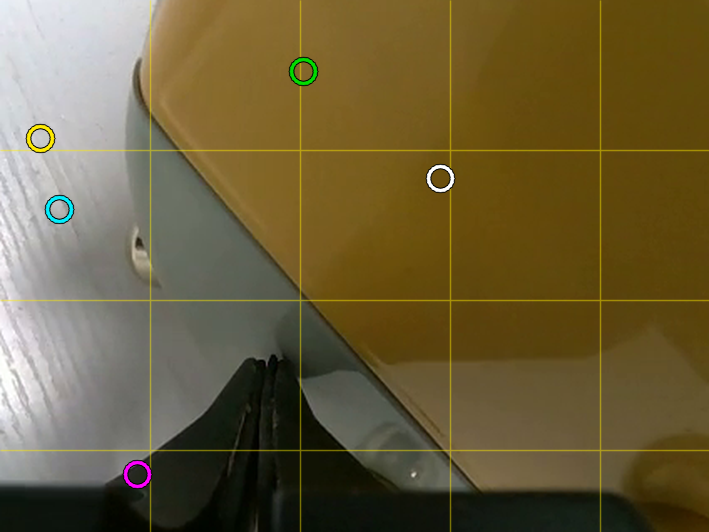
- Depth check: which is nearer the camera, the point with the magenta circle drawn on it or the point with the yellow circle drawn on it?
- the point with the magenta circle drawn on it
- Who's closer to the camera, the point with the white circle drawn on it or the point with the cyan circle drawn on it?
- the point with the white circle drawn on it
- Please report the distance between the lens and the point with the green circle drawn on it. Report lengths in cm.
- 8.6cm
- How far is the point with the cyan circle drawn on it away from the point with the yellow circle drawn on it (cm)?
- 2.2cm
